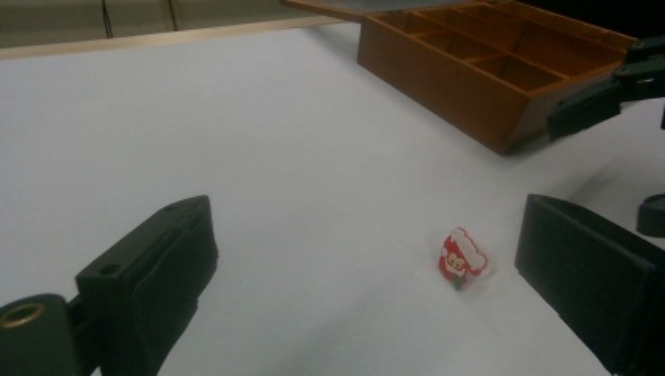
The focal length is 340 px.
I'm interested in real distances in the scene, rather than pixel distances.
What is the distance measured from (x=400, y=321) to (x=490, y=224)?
0.308ft

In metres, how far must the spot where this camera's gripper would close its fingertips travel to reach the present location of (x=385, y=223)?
0.097

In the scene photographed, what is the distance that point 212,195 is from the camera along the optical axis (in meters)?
0.210

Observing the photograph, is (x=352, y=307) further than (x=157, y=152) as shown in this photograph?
No

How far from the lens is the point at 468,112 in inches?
11.02

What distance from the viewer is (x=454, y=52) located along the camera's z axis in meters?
0.342

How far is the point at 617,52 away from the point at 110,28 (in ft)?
4.805

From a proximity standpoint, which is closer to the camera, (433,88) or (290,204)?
(290,204)

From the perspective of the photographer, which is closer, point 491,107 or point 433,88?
point 491,107

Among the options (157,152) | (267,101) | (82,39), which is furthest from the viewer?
(82,39)

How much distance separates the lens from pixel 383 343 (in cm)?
15.1

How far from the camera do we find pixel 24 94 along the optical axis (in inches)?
10.68

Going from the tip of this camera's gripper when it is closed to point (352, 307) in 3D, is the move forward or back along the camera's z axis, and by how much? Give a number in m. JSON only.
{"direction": "forward", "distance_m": 0.050}

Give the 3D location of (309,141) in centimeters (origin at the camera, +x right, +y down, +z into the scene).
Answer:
(-1.6, -3.5, 26.1)

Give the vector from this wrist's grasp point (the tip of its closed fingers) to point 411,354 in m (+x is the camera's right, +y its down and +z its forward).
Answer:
(0.025, 0.067, 0.036)

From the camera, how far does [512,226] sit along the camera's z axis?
21.3 cm

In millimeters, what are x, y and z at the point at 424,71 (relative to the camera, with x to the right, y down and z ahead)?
(83, -104, 303)

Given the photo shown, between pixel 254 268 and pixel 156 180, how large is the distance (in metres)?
0.094

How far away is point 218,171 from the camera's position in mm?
226

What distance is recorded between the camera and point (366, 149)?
0.851 ft

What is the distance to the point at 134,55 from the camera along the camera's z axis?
0.343m

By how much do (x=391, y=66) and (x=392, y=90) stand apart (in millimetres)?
23

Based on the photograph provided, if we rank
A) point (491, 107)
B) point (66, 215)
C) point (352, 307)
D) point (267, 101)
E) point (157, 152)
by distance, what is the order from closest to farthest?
1. point (352, 307)
2. point (66, 215)
3. point (157, 152)
4. point (491, 107)
5. point (267, 101)

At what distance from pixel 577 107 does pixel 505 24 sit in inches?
10.14

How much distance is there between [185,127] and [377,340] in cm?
20.5

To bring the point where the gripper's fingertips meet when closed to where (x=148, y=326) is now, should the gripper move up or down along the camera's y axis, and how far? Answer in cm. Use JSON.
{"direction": "down", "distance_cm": 1.9}

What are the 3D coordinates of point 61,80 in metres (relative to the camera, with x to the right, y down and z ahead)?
(-0.235, -0.093, 0.294)
